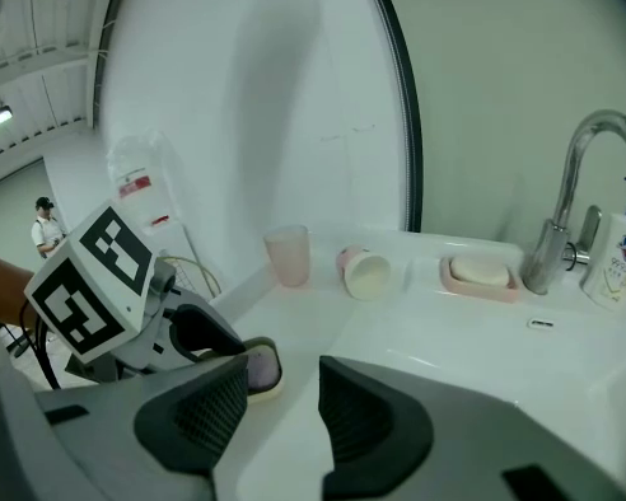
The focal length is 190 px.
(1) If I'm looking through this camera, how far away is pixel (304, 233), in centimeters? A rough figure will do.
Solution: 32 cm.
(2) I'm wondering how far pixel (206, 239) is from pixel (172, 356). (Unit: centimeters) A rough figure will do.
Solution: 88 cm.
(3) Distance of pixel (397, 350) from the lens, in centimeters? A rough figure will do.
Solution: 21 cm.
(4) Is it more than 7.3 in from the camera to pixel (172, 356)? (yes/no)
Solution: No.
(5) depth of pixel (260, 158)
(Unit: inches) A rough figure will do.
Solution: 19 in.
